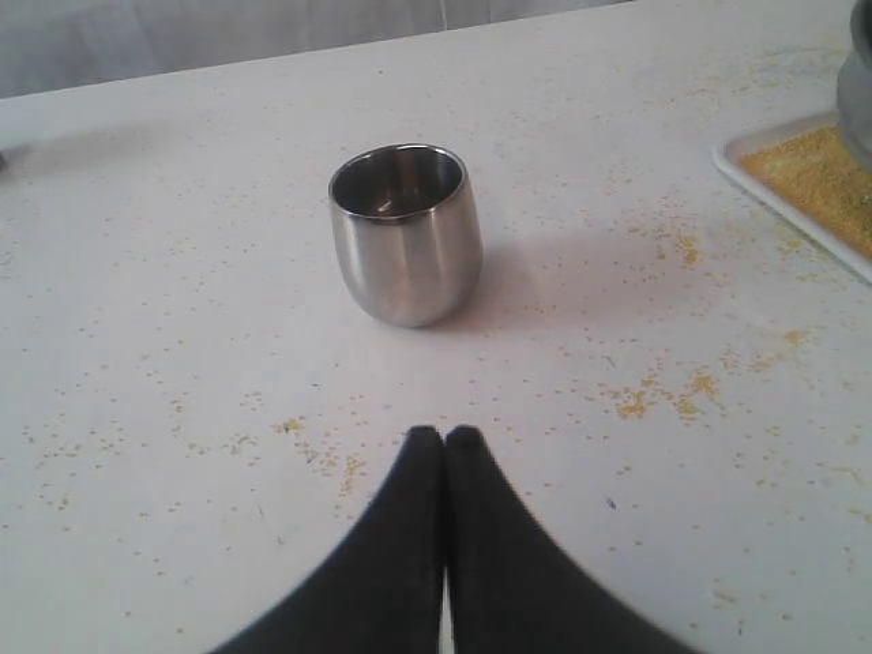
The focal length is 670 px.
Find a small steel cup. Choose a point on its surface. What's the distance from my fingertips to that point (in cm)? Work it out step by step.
Where the fingertips would meet: pixel (443, 475), depth ≈ 12.0 cm
Small steel cup: pixel (406, 235), depth ≈ 30.5 cm
Forward = object depth - fingertip depth = 30.5 - 12.0 = 18.5 cm
Right of the fingertips ≈ -1.4 cm
Down from the fingertips ≈ -6.0 cm
Total distance = sqrt(forward^2 + right^2 + down^2) = sqrt(18.5^2 + (-1.4)^2 + (-6.0)^2) = 19.5 cm
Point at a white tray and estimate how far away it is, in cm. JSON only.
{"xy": [728, 153], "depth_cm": 43.8}
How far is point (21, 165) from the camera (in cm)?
55.4
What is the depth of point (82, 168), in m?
0.536
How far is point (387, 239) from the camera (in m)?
0.307
